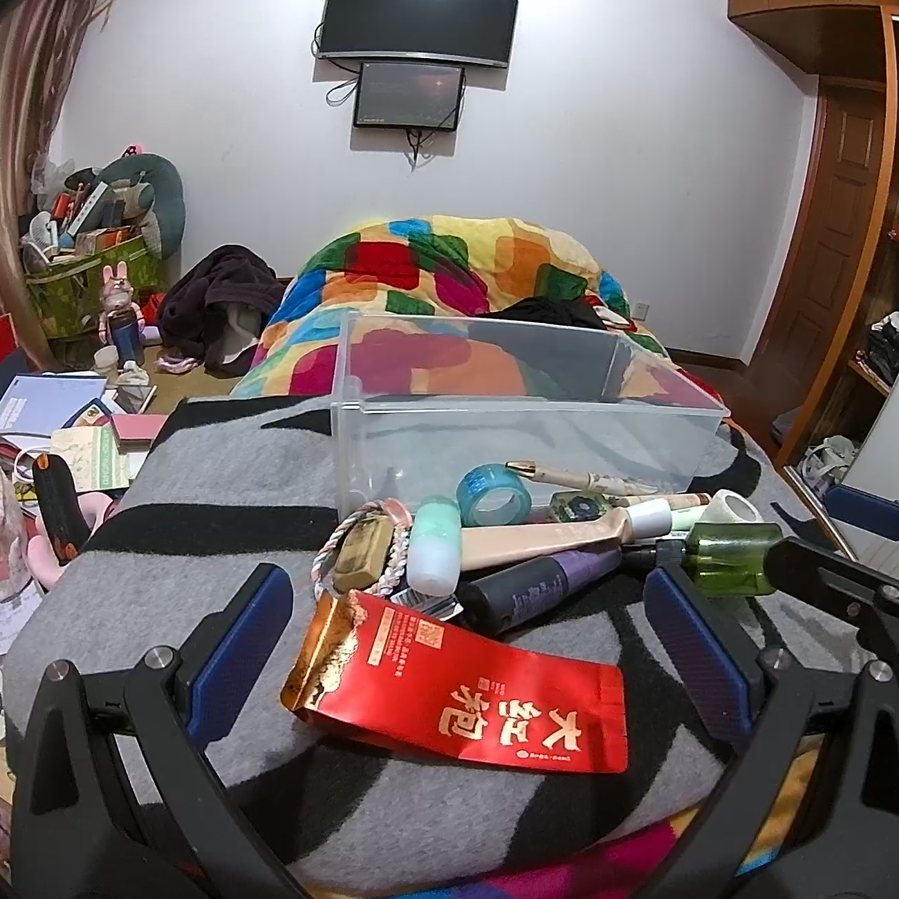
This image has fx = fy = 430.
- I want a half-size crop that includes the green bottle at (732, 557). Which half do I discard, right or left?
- left
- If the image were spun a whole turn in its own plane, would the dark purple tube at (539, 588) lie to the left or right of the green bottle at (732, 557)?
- left
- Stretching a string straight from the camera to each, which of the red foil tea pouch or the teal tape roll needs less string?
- the red foil tea pouch
